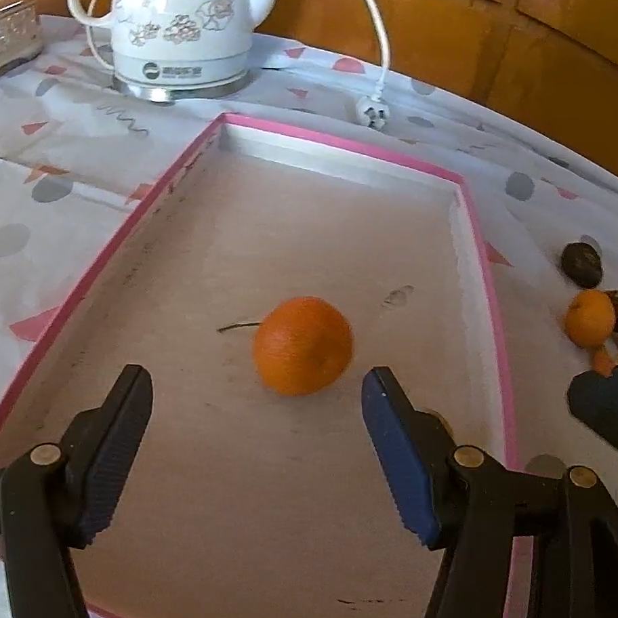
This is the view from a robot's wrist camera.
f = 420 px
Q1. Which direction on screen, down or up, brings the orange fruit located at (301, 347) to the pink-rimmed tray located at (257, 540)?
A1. Down

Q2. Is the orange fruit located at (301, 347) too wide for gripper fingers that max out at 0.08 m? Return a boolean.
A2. False

